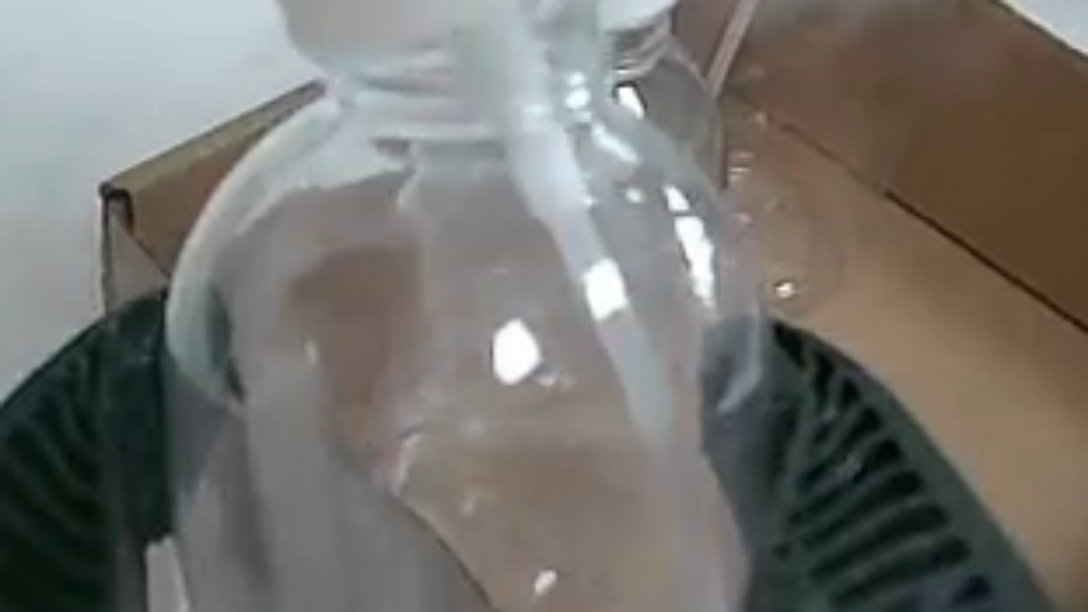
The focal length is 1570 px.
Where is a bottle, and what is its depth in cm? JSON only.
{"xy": [463, 330], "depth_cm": 10.5}
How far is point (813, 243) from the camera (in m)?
0.309
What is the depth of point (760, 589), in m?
0.097
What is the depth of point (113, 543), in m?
0.103
